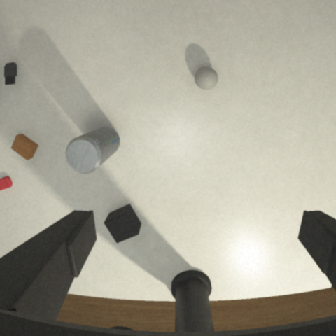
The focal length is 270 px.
Which of the can at (91,149) and the ball at (206,77) is at the front, depth-wise?
=> the can
How far off is the plug at (10,73) from whoever took this picture? A rough figure will do.
=> 43 cm
Give me the depth of the cube at (123,223). A rough figure will do.
=> 47 cm
Say which is nearer to the lens: point (41,206) or point (85,2).
=> point (85,2)
